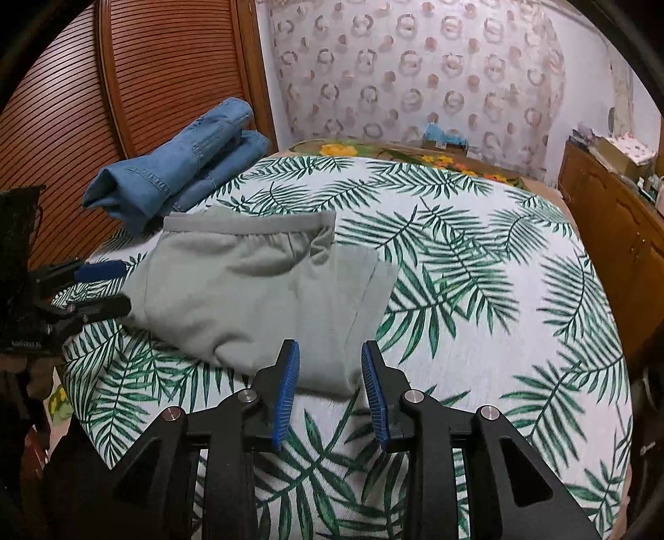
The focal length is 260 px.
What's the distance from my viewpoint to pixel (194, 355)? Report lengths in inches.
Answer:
6.2 in, roughly.
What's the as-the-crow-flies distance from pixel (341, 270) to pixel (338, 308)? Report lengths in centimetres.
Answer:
About 3.5 cm apart.
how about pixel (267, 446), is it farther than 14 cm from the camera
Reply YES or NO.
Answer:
NO
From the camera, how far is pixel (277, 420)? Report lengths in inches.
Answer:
2.9 in.
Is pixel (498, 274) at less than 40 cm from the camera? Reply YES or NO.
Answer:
YES
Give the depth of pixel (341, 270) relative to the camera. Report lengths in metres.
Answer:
Close to 0.194 m.
